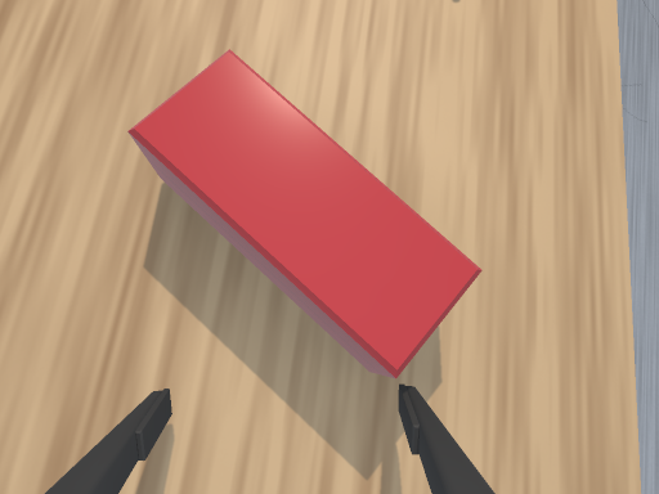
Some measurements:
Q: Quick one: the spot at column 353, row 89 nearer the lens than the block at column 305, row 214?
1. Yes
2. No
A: 2
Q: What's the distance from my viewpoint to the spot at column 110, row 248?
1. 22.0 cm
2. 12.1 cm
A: 2
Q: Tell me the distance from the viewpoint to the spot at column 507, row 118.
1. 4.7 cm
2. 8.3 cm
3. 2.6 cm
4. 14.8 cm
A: 4
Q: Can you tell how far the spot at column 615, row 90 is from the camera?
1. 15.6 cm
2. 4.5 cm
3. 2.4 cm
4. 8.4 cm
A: 1
